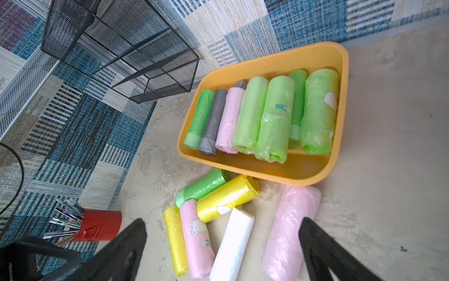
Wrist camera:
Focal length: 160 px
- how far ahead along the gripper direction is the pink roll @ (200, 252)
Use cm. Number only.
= 11.7
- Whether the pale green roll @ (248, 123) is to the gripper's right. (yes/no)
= yes
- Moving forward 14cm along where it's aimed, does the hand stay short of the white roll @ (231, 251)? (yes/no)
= no
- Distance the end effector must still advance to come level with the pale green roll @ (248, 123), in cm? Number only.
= 20.7
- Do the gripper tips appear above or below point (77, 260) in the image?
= above
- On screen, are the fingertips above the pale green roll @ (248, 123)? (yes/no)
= no
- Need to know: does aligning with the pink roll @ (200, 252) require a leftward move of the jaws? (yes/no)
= yes
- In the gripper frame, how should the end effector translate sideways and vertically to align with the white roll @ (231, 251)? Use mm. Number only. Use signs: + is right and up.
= +16, -195
